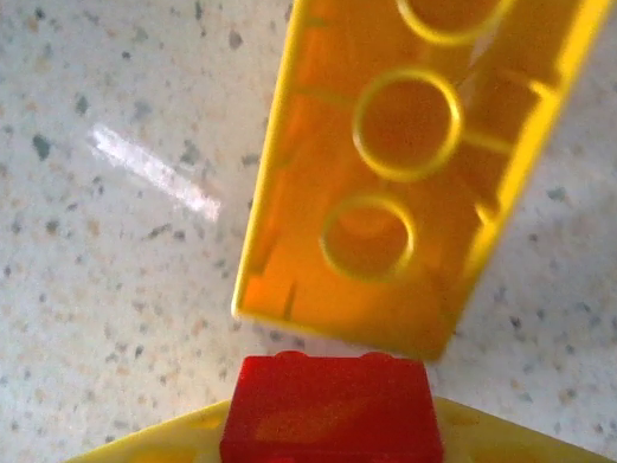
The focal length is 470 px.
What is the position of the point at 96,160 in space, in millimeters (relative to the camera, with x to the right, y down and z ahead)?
(-38, -13, 85)

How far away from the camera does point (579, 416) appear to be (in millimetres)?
97

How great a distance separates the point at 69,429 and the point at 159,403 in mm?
28

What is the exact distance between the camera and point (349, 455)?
0.066 metres

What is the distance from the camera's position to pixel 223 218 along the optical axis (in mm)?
87

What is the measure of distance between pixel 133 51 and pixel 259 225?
0.125 feet

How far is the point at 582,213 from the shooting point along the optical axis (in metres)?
0.078

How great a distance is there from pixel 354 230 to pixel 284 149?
0.047 feet

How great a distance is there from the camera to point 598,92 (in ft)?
0.230

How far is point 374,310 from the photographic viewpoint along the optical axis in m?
0.066

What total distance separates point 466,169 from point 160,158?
5.3 centimetres

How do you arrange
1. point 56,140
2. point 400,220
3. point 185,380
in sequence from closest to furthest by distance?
point 400,220, point 56,140, point 185,380

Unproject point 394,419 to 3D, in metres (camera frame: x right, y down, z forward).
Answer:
(0.013, 0.029, 0.069)

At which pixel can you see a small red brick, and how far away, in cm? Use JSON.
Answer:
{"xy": [332, 436], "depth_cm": 6.8}

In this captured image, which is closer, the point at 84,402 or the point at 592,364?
the point at 592,364

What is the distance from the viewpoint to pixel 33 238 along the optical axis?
3.66 inches

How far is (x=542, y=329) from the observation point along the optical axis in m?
0.089

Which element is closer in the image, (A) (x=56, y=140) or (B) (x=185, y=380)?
(A) (x=56, y=140)
